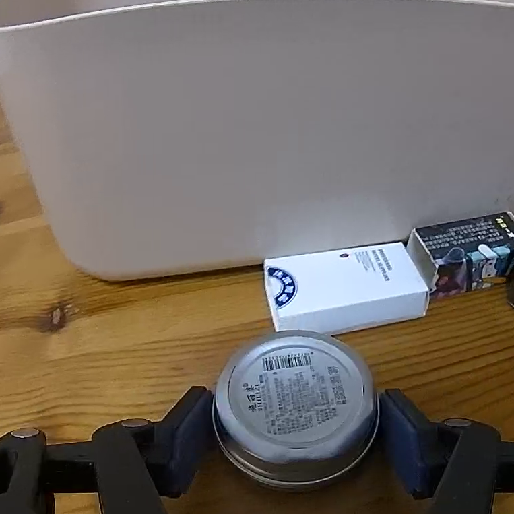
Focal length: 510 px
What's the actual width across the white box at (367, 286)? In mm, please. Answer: 34 mm
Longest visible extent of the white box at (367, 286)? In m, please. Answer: 0.061 m
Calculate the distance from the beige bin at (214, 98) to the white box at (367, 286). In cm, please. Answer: 9.1 cm
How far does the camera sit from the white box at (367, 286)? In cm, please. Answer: 19.1 cm
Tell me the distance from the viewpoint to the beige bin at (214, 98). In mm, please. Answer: 141 mm
